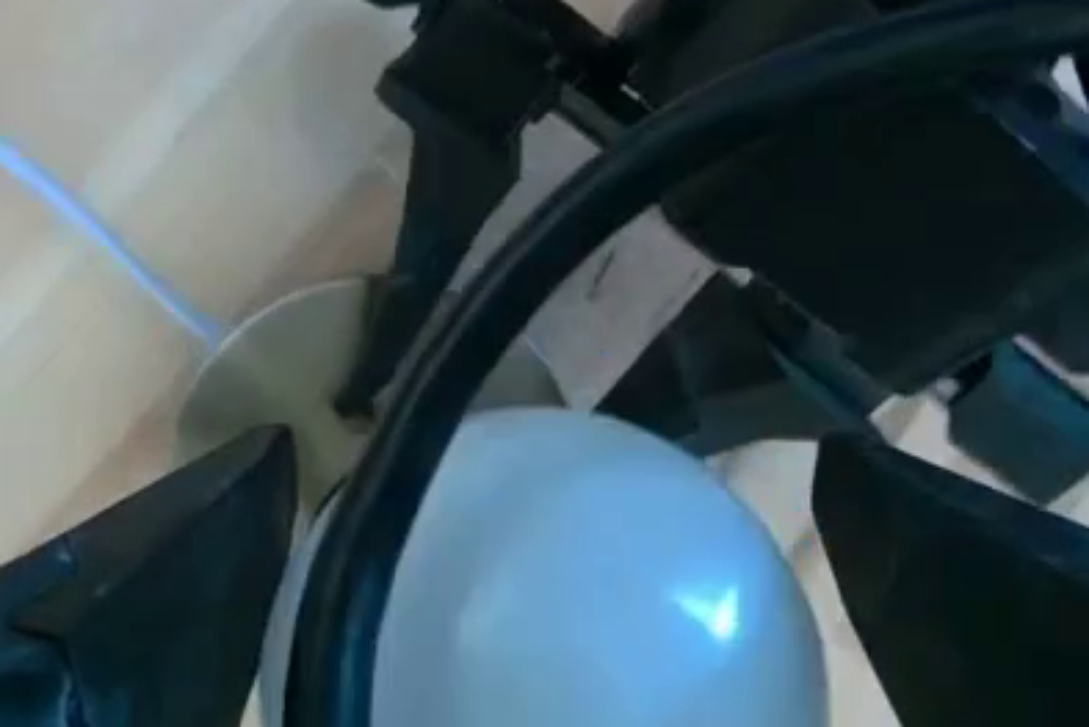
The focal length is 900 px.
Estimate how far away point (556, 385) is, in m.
0.237
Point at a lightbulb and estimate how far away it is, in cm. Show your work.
Pixel: (601, 670)
Opposite edges: (388, 603), (805, 603)
Apparent size = 805 - 388 = 417 px
True size ≈ 4.1 cm
Depth = focal length · true size / apparent size = 900 · 4.1 / 417 = 8.8 cm
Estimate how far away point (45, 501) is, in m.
0.212
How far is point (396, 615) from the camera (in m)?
0.082
